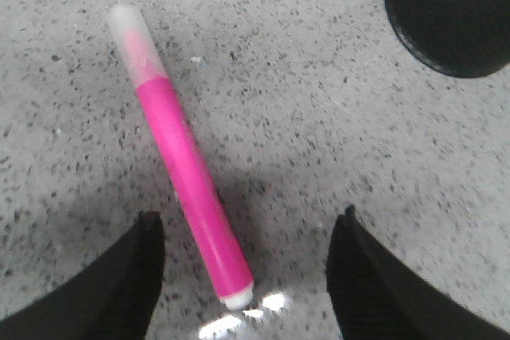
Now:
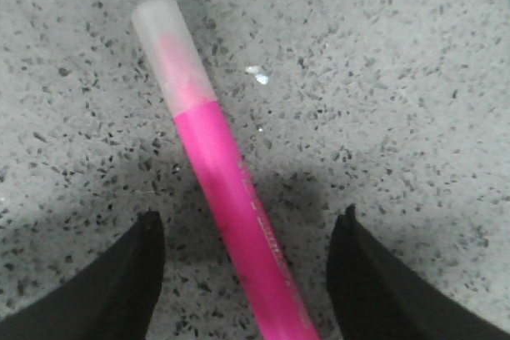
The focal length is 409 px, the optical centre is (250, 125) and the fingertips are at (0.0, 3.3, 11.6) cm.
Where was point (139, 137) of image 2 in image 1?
[110, 106]
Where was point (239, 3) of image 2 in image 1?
[186, 12]
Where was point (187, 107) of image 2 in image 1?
[144, 79]
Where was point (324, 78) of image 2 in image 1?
[249, 67]
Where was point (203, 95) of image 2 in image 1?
[157, 72]
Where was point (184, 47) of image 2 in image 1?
[144, 39]
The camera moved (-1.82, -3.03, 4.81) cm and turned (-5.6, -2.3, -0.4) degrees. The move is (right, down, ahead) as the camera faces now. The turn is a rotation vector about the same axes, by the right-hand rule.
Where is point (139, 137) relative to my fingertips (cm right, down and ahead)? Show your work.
In image 1: (110, 106)
Lens distortion: small
Corrected for the turn = (110, 106) rotated by (5.6, 2.3, 0.4) degrees = (127, 65)
Shift in y = 65 - 137 = -72 px
Pixels from centre = 65 - 125 = -60 px
Depth = (focal length * move down - pixels from centre * move ahead) / shift = (409 * (-3.03) - (-60) * 4.81) / (-72) = (-1239.27 - (-288.6)) / (-72) = -950.67 / (-72) = 13.2 cm
Right of the camera = (x - centre x) * depth / focal length = (139 - 250) * 13.2 / 409 = -3.6 cm
Down from the camera = (y - centre y) * depth / focal length = (137 - 125) * 13.2 / 409 = 0.4 cm
From the fingertips = (right, down, depth) - fingertips = (-3.6, 0.4, 13.2) - (0.0, 3.3, 11.6) = (-3.6, -2.9, 1.6) cm
Between the fingers? no
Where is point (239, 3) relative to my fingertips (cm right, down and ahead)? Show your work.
In image 1: (186, 12)
Lens distortion: small
Corrected for the turn = (186, 12) rotated by (5.6, 2.3, 0.4) degrees = (202, -32)
Shift in x = 202 - 239 = -37 px
Pixels from centre = 202 - 250 = -48 px
Depth = (focal length * move right - pixels from centre * move ahead) / shift = (409 * (-1.82) - (-48) * 4.81) / (-37) = (-744.38 - (-230.88)) / (-37) = -513.5 / (-37) = 13.9 cm
Right of the camera = (x - centre x) * depth / focal length = (239 - 250) * 13.9 / 409 = -0.4 cm
Down from the camera = (y - centre y) * depth / focal length = (3 - 125) * 13.9 / 409 = -4.1 cm
From the fingertips = (right, down, depth) - fingertips = (-0.4, -4.1, 13.9) - (0.0, 3.3, 11.6) = (-0.4, -7.4, 2.3) cm
Between the fingers? no
